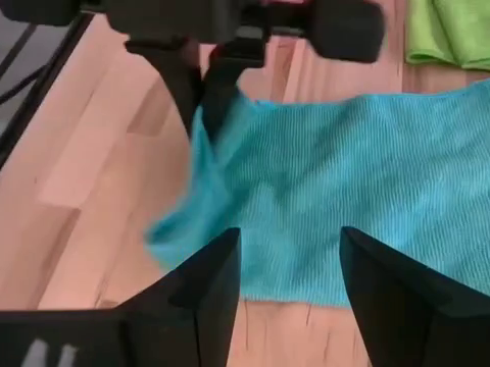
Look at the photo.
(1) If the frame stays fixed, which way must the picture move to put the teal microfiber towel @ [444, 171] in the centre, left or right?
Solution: Left.
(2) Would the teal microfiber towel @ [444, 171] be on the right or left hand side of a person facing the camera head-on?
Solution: Left.
